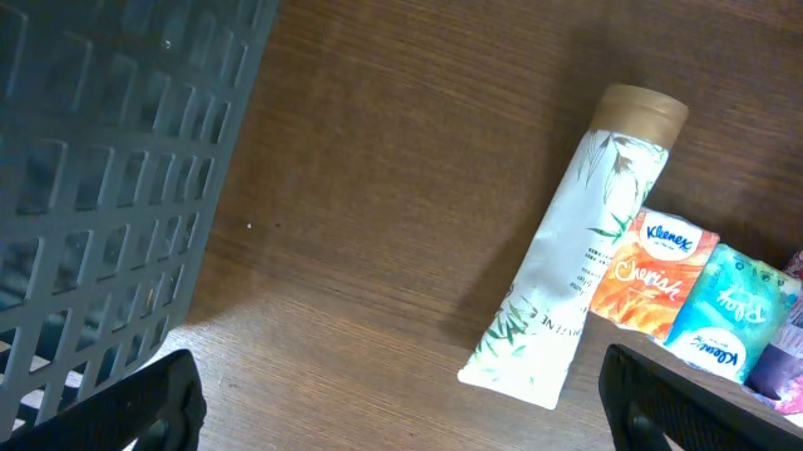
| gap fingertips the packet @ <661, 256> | 228 millimetres. |
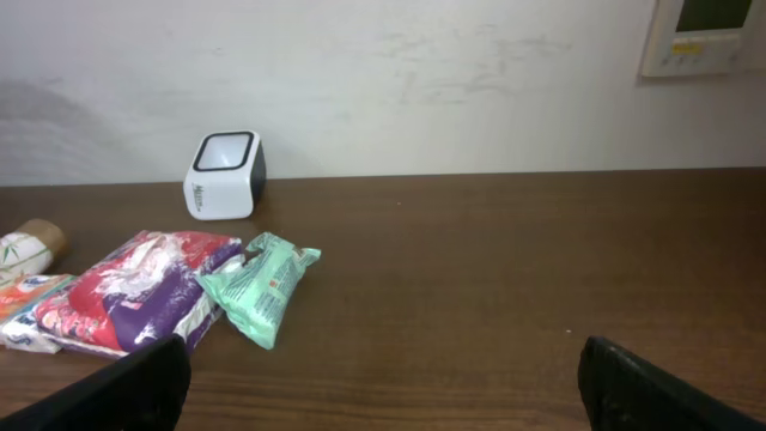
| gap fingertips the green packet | 261 millimetres. |
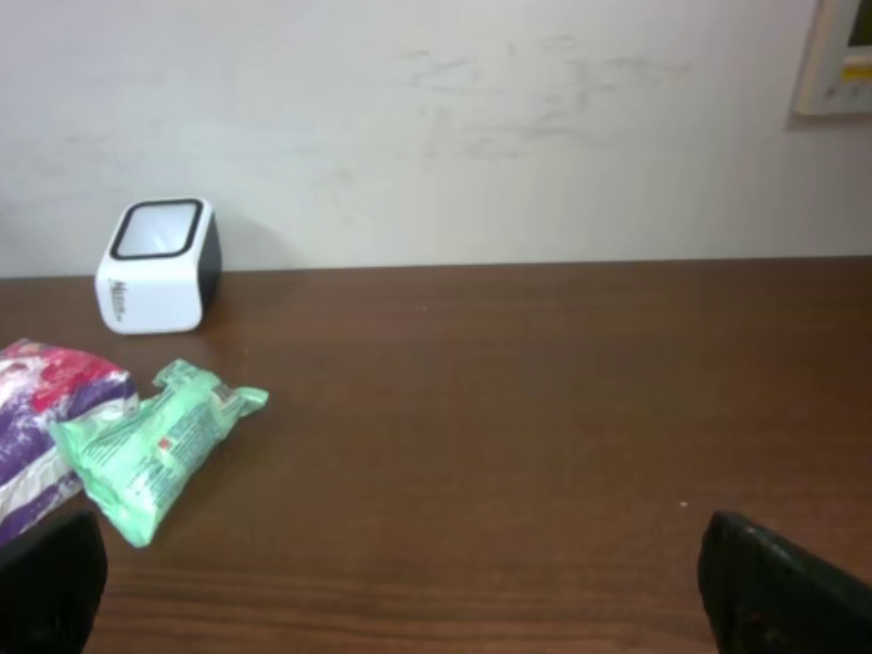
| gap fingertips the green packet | 269 millimetres. |
